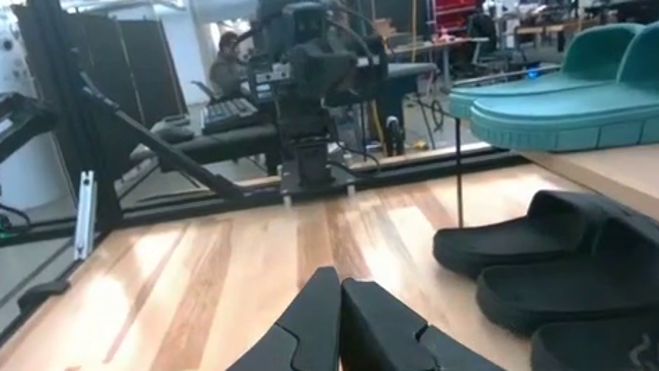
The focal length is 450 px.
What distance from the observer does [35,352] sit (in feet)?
1.411

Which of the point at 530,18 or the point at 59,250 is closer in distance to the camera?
the point at 59,250

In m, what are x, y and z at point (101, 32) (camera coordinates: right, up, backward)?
(-2.167, 1.447, -4.184)

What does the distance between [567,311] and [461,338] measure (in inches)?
3.20

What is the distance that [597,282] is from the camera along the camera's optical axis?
1.255ft

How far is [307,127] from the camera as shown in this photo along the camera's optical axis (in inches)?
28.81

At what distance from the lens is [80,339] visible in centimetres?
44.3

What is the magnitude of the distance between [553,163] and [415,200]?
374 mm

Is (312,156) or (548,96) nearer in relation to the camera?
(548,96)

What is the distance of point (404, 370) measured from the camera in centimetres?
6.1

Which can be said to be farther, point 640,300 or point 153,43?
point 153,43

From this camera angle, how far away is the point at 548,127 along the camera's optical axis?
0.311 meters

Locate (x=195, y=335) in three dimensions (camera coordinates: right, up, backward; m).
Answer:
(-0.131, -0.146, -0.428)

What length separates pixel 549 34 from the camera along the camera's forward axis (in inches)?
206.25

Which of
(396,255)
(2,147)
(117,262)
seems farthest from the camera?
(2,147)

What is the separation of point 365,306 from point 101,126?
0.763 metres

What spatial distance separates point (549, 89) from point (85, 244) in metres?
0.645

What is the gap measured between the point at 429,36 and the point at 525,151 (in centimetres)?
547.1

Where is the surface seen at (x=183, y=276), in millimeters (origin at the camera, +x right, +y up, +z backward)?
(-184, -115, -553)

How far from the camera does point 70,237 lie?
75.9cm

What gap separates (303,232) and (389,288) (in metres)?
0.204

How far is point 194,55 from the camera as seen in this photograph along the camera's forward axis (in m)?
5.022

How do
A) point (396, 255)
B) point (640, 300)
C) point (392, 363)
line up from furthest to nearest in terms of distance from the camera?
point (396, 255), point (640, 300), point (392, 363)
